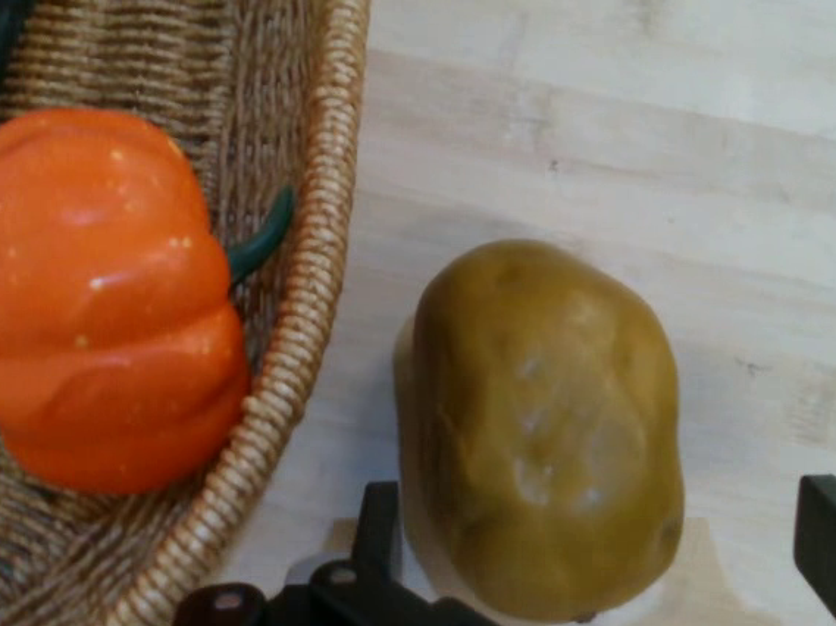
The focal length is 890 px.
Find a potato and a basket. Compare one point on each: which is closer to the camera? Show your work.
Potato: at (547, 390), depth ≈ 19.6 cm
Basket: at (69, 576), depth ≈ 22.4 cm
Comparison: 19.6 < 22.4
Closer: potato
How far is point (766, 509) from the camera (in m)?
0.245
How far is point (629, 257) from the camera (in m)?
0.266
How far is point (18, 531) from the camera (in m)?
0.231
